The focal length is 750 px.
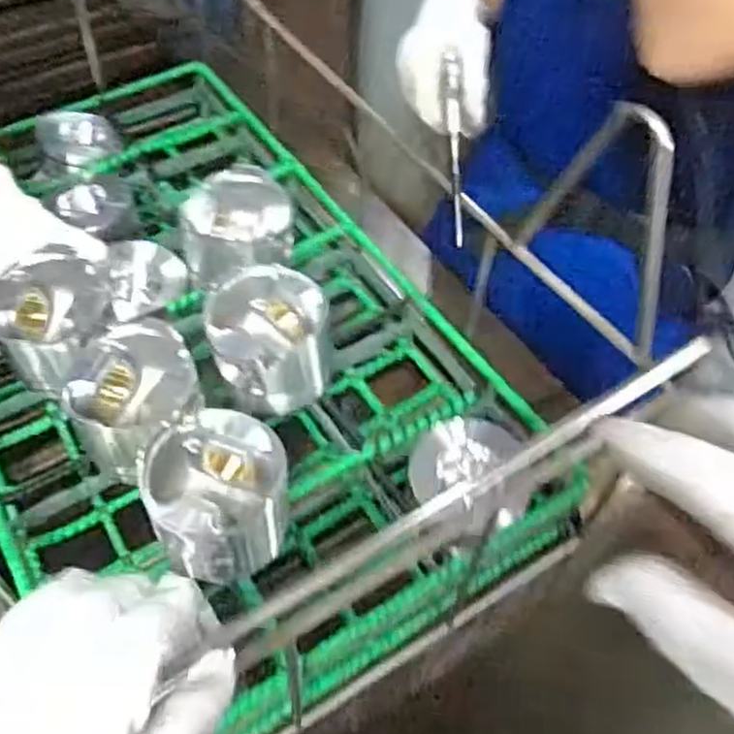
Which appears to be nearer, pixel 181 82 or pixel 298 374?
pixel 298 374

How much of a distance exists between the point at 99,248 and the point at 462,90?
1.214ft

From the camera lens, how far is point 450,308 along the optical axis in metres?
0.96

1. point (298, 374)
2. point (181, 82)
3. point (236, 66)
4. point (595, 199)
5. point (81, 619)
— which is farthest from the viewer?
point (236, 66)

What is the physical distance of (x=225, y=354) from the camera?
679mm

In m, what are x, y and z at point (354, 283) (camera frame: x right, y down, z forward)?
(-0.018, -0.104, 0.922)

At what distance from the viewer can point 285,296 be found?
719mm

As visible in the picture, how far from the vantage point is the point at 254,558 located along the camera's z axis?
62.5 cm

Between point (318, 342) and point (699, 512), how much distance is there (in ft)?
1.54

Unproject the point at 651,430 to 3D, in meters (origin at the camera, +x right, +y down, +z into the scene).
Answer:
(0.108, 0.024, 0.294)

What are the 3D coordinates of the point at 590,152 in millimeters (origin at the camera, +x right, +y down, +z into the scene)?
(152, -149, 521)

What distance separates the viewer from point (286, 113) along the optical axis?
131.9 cm

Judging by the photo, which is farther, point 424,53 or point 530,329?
point 530,329

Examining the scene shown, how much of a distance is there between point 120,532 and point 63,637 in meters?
0.47

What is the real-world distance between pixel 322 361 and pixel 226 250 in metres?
0.15

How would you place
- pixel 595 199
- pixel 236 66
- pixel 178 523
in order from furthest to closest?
pixel 236 66
pixel 595 199
pixel 178 523

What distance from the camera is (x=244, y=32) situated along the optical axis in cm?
127.3

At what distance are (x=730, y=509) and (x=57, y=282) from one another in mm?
629

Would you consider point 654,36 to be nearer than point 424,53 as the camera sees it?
Yes

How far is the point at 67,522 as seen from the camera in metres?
0.74

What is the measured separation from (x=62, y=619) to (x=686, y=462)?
24.4 cm

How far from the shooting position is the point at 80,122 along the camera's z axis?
0.94m

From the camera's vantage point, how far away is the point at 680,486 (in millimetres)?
277
